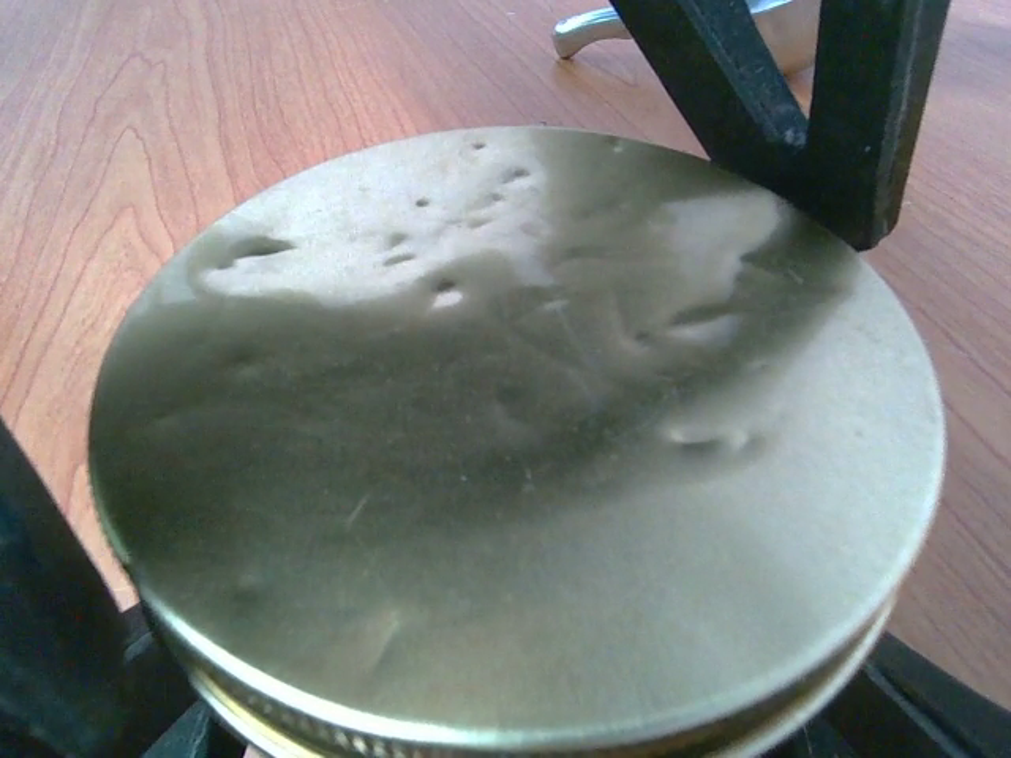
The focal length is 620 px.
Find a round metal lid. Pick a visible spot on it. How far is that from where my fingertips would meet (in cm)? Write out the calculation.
Where the fingertips would meet: at (513, 597), depth ≈ 9.5 cm
Round metal lid: at (507, 438), depth ≈ 5.4 cm
Forward = object depth - fingertip depth = 5.4 - 9.5 = -4.1 cm
Right of the fingertips ≈ -0.1 cm
Down from the fingertips ≈ -2.9 cm
Total distance = sqrt(forward^2 + right^2 + down^2) = sqrt((-4.1)^2 + (-0.1)^2 + (-2.9)^2) = 5.0 cm
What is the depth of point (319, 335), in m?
0.063
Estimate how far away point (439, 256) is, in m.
0.071
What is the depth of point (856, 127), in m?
0.070
